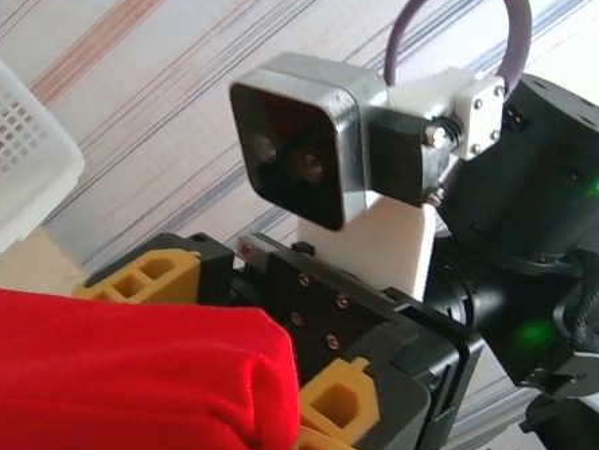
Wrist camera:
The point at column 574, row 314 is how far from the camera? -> I'd estimate 233 millimetres.
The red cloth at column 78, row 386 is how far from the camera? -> I'd estimate 74 millimetres.
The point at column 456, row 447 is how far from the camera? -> I'd estimate 848 millimetres.
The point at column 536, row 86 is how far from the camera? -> I'd estimate 198 millimetres.
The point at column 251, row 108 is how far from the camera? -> I'd estimate 154 millimetres.
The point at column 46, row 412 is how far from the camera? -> I'd estimate 69 millimetres.
